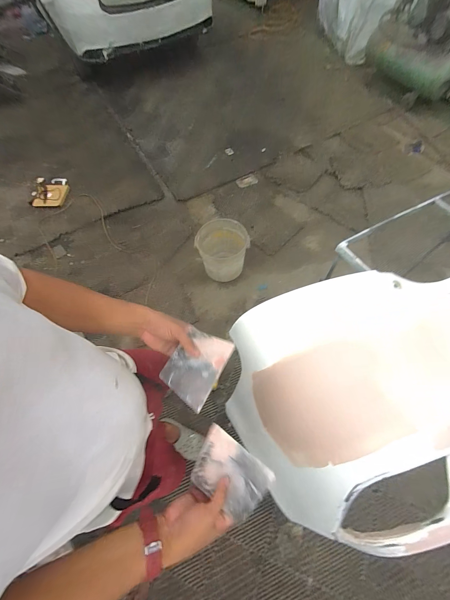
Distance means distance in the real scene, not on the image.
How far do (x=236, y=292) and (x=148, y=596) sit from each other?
1.502m

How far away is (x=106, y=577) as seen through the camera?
33.4 cm

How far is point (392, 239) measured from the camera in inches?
74.82

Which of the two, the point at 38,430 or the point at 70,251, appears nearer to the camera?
the point at 38,430

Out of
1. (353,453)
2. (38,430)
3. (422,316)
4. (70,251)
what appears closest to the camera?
(38,430)

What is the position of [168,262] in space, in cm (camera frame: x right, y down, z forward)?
(-40.8, -27.1, 181.8)

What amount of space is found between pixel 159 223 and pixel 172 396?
1322mm

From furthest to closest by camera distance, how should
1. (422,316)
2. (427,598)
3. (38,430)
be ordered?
(427,598) → (422,316) → (38,430)

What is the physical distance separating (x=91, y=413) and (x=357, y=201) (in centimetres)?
231.2

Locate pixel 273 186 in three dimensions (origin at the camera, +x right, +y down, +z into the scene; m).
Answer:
(0.421, -0.982, 2.162)

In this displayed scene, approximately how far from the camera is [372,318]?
1.806 feet

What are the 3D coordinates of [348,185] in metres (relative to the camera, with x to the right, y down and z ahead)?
(1.025, -0.946, 2.077)

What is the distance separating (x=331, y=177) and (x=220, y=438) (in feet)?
7.356

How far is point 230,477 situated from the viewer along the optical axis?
1.526 ft

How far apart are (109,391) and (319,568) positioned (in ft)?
4.398

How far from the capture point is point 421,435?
0.435 metres

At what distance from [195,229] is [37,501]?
1.812 metres

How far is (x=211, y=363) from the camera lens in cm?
50.0

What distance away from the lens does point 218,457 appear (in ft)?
1.552

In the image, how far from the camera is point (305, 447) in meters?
0.540

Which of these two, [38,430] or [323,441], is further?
[323,441]

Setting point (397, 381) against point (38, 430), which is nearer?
point (38, 430)

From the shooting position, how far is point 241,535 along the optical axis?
1.133 meters
